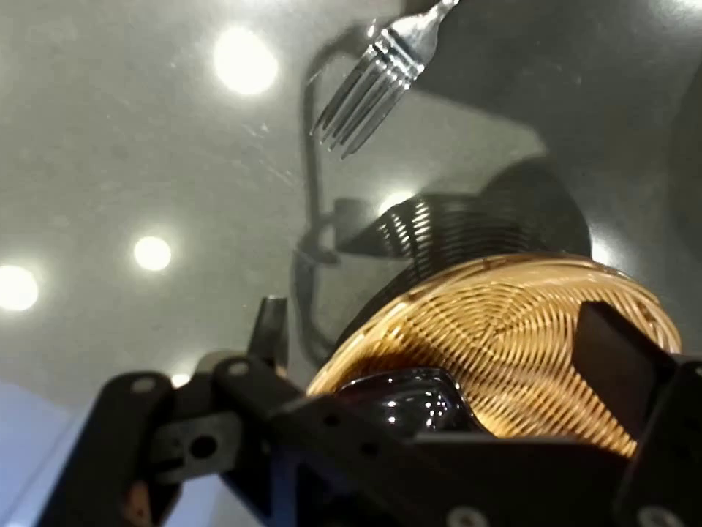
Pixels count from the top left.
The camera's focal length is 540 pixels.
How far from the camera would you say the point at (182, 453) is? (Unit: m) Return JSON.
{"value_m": 0.109}

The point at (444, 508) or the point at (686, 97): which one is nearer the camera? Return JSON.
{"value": "point at (444, 508)"}

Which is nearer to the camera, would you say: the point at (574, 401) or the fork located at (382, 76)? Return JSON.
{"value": "fork located at (382, 76)"}

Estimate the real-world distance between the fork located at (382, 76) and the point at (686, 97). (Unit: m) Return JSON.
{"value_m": 0.137}

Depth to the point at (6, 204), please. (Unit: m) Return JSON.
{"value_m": 0.289}

